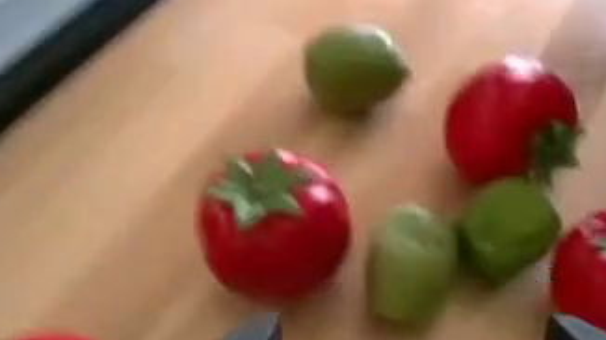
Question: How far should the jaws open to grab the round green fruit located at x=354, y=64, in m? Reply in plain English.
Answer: The round green fruit located at x=354, y=64 is roughly 0.053 metres across.

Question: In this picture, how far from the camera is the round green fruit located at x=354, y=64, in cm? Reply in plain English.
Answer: The round green fruit located at x=354, y=64 appears at a camera distance of 33.0 centimetres.

